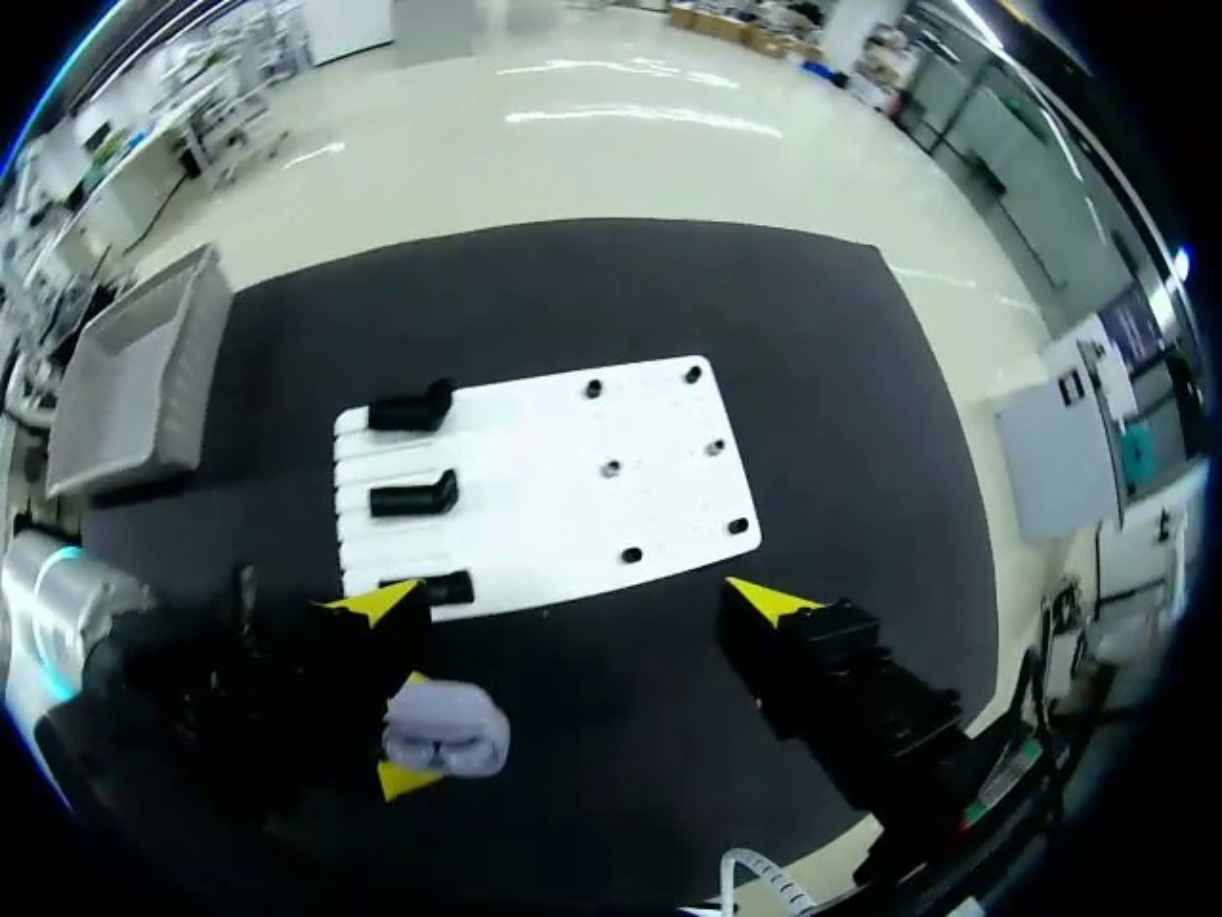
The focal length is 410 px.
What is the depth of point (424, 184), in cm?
37.2
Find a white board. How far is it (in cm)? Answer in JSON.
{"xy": [541, 526], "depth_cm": 26.1}
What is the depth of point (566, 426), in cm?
28.5
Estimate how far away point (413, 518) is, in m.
0.252
